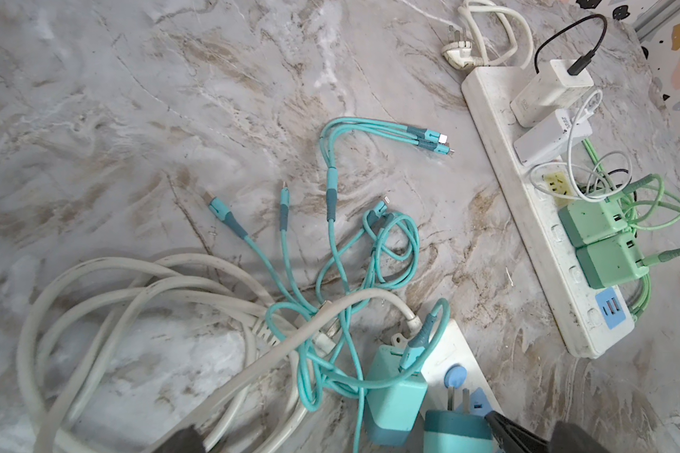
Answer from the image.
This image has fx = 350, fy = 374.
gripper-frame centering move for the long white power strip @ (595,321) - 0.21 m to the right and 0.13 m down
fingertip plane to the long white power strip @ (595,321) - 0.21 m
